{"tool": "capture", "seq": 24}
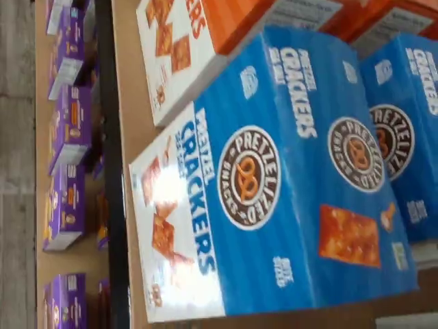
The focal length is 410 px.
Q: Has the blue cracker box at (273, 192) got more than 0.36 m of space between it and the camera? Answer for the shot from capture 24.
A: no
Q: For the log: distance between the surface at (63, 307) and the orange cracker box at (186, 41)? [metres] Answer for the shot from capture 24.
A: I get 0.573 m.
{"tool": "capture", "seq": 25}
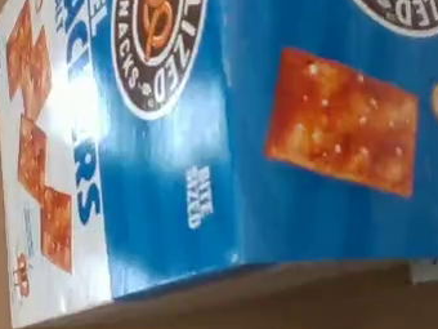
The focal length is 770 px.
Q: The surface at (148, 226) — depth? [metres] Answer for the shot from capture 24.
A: About 0.341 m.
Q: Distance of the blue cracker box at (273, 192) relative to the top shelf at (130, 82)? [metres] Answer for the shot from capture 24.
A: ~0.270 m
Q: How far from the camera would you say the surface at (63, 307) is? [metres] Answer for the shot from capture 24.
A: 0.729 m or so.
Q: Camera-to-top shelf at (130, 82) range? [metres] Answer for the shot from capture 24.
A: 0.423 m, roughly.
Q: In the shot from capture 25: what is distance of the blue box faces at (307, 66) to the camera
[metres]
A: The blue box faces at (307, 66) sit about 0.163 m away.
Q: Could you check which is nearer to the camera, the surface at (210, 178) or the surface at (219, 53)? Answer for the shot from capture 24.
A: The surface at (210, 178) is closer to the camera.
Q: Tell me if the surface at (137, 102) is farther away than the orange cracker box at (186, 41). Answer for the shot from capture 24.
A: yes
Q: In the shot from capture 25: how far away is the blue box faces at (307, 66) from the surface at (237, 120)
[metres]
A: Close to 0.019 m.
